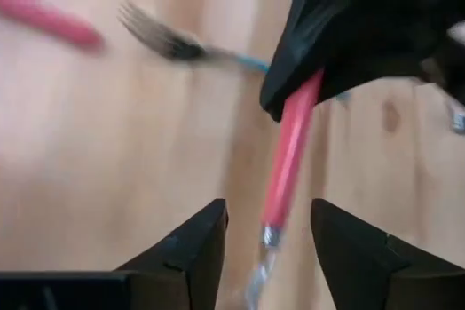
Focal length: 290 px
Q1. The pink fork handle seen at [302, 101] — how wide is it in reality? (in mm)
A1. about 12 millimeters

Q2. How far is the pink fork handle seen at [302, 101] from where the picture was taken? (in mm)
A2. about 142 millimeters

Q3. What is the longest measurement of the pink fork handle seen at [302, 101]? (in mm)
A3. about 71 millimeters

